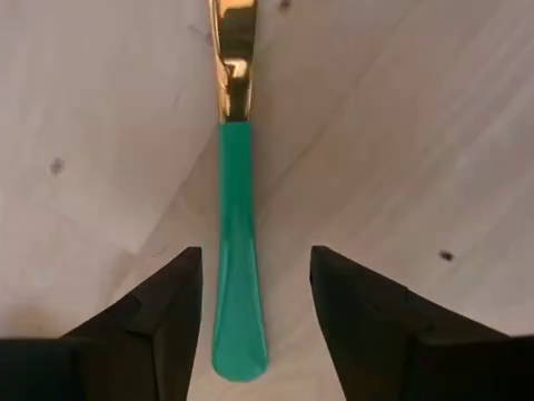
[request] Which direction along each gripper axis, and how far, to get the fingertips on the teal-handled knife @ (240, 360) (centimetres)?
[reply] 0.4 to the left, 4.5 down and 1.0 forward
